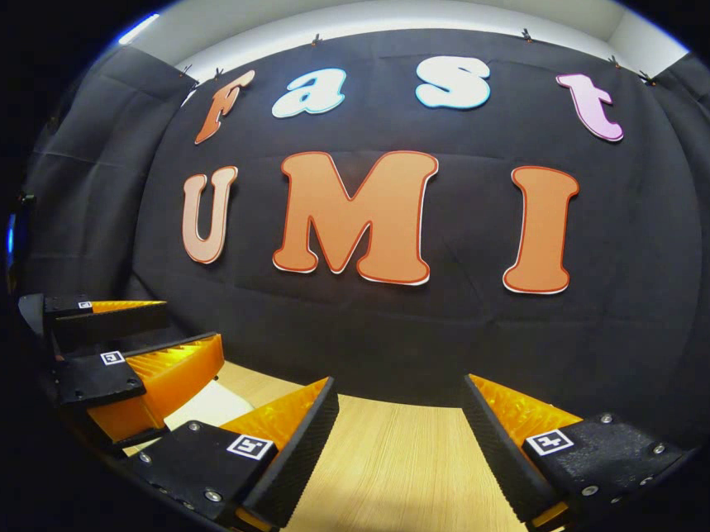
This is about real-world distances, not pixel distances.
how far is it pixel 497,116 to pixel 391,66 32 cm
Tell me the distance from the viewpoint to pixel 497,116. 43 cm
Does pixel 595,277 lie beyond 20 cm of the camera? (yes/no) yes
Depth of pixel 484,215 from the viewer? 46 cm
